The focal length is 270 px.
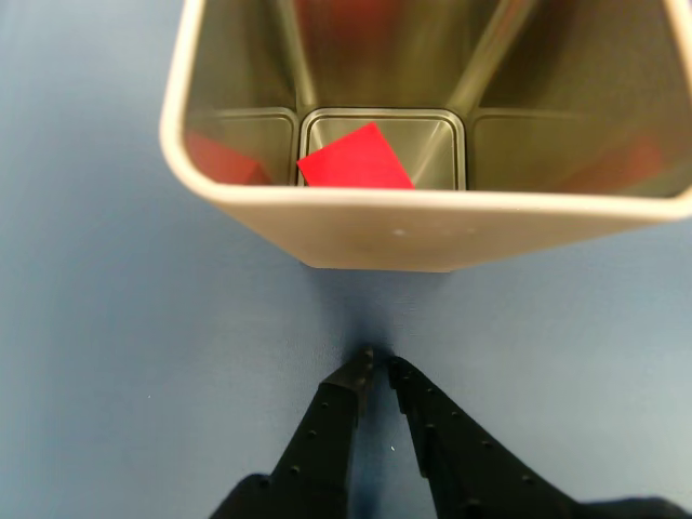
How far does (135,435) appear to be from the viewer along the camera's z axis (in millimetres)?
170

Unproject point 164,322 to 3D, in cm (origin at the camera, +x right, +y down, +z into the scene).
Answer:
(-11.1, 4.1, 17.0)

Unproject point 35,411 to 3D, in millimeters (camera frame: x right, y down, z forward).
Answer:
(-202, 101, 171)

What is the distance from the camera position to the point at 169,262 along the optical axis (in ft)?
0.56

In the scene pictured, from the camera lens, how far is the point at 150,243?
172 millimetres

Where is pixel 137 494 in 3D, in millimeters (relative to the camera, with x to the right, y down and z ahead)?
(-131, 153, 169)

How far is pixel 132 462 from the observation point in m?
0.17

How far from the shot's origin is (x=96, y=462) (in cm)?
17.0

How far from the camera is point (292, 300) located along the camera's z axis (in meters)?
0.17

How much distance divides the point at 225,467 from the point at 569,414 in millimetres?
219

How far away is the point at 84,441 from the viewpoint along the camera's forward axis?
170mm

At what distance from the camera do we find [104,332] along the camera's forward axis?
17.1cm

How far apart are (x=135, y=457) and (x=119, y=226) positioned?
15.0 cm

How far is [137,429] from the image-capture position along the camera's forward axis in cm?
17.0
